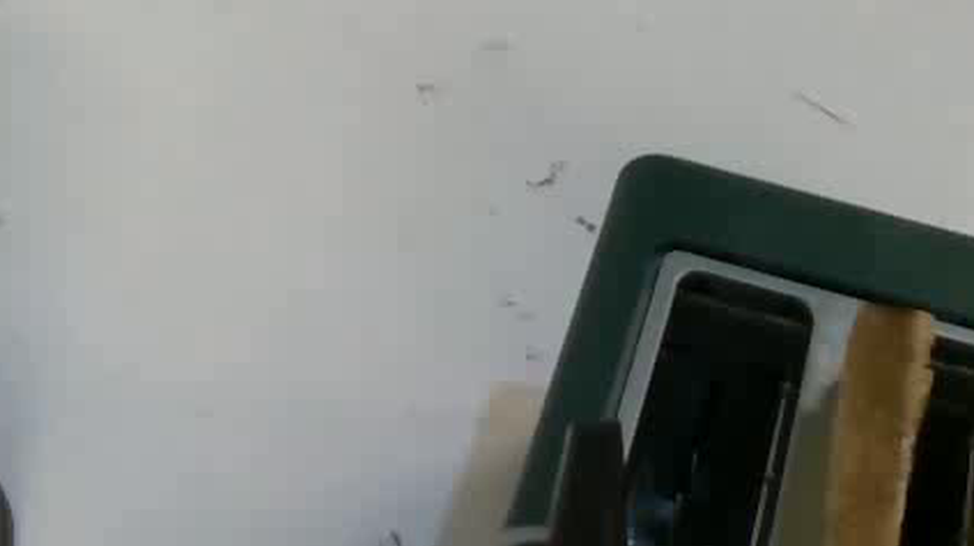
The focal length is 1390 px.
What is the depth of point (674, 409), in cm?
34.6
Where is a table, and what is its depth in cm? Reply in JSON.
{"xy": [400, 10], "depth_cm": 60.0}
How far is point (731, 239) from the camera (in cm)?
33.8
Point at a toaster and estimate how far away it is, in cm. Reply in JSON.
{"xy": [846, 242], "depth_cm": 34.1}
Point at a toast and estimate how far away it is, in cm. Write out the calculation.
Pixel: (878, 478)
Endpoints: (824, 490), (904, 502)
Size in the image = sqrt((904 - 824)^2 + (502 - 490)^2) = 81 px
Actual size: about 1.4 cm
Distance from the camera = focal length * actual size / size in the image = 1390 * 1.4 / 81 = 24.0 cm
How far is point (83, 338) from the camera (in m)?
0.482
